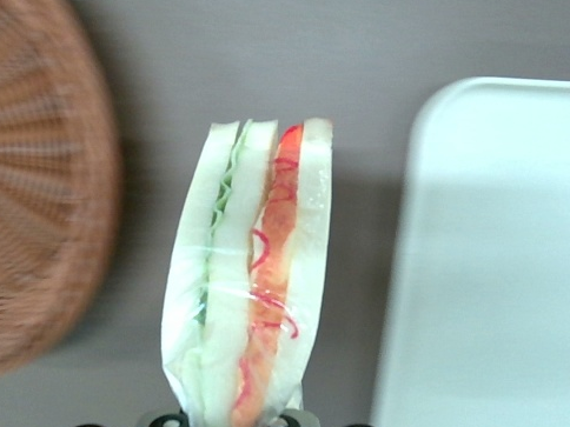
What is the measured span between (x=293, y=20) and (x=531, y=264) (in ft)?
0.658

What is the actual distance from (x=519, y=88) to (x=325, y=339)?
7.43 inches

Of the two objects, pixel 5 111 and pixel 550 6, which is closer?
pixel 550 6

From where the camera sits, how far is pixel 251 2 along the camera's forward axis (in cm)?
26.3

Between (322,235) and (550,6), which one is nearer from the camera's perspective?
(322,235)

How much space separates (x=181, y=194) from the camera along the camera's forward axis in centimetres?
28.9

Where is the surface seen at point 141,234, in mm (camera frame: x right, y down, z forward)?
(-94, 14, 298)

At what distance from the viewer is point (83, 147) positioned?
0.235 metres

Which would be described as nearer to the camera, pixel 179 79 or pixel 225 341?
pixel 225 341

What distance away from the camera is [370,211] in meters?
0.281

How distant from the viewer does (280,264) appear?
0.480 ft

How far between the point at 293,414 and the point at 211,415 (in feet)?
0.078

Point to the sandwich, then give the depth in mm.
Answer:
[251, 307], 140 mm

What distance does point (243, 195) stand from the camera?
0.160 metres

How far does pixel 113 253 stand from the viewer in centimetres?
30.2

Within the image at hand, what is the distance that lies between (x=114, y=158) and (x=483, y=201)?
20.9 cm

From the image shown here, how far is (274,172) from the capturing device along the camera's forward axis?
0.544ft

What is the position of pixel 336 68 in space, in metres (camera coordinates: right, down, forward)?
(0.029, -0.082, 0.266)
